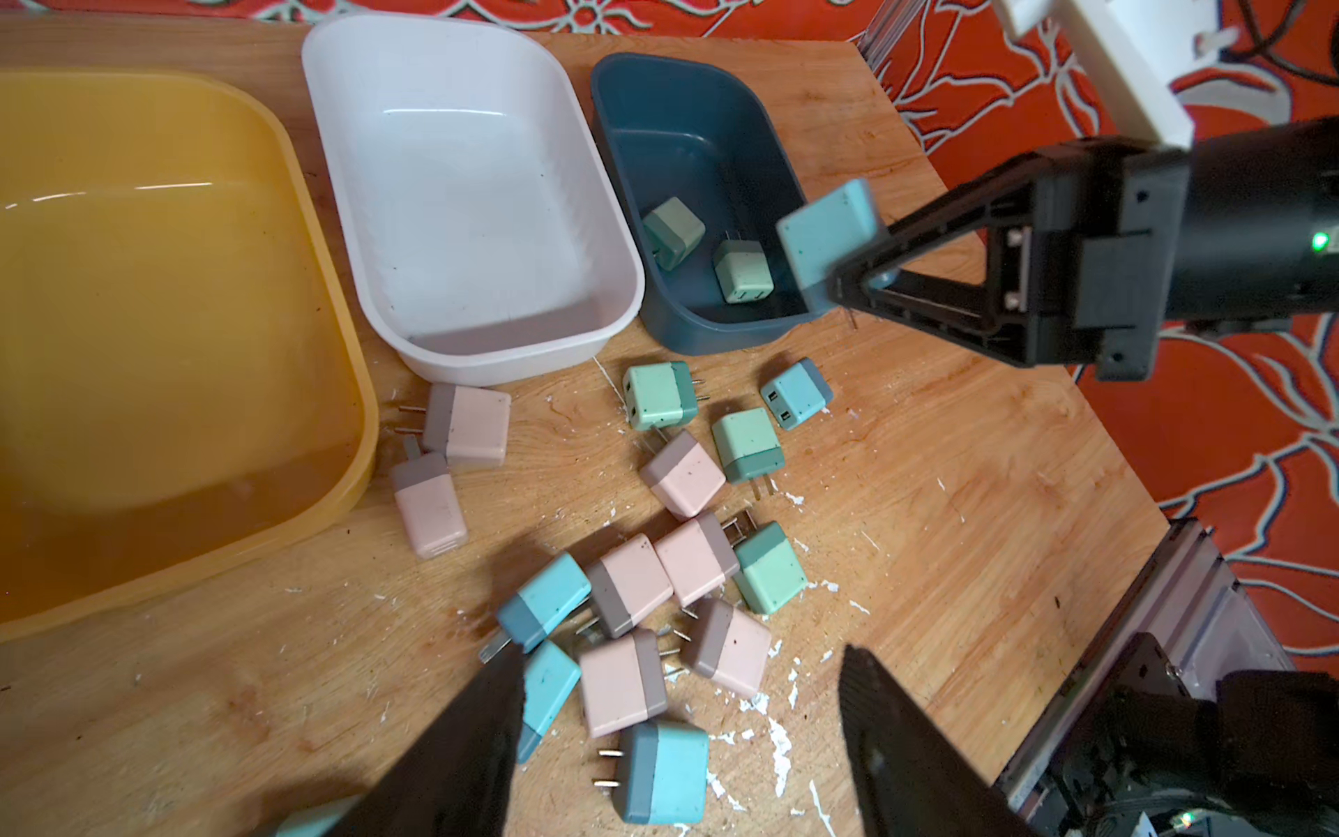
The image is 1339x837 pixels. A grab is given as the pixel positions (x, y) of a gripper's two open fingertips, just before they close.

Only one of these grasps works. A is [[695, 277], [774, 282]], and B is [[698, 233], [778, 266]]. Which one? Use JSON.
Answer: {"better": "A", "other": "slips"}

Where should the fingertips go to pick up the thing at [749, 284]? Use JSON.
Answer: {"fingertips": [[694, 264], [776, 296]]}

